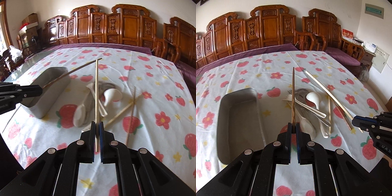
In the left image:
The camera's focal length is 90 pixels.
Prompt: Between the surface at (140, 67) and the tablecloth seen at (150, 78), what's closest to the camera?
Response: The tablecloth seen at (150, 78).

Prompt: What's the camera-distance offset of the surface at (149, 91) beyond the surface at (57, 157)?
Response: 22.4 cm.

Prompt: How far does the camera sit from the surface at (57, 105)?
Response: 27.2 cm.

